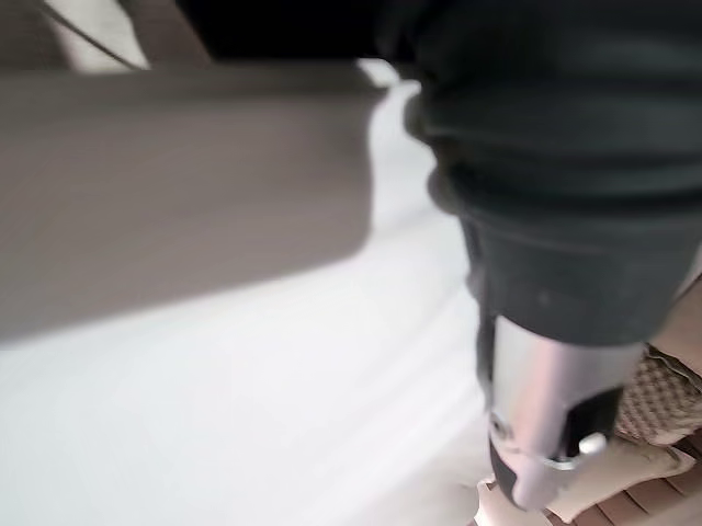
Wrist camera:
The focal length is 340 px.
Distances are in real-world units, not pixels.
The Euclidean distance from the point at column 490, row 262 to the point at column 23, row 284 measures 15.9 cm.
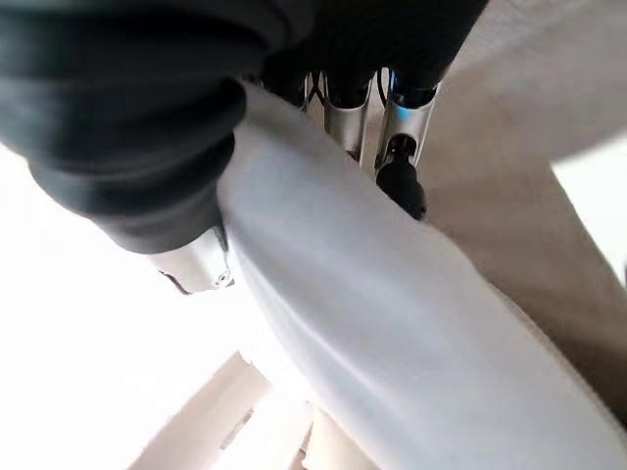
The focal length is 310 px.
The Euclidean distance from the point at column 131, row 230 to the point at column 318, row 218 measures 4.4 cm.
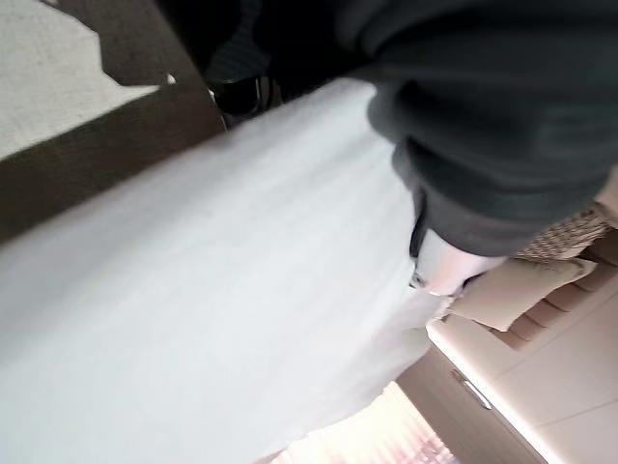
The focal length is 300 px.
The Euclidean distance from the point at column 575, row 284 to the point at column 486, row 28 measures 143.9 cm.
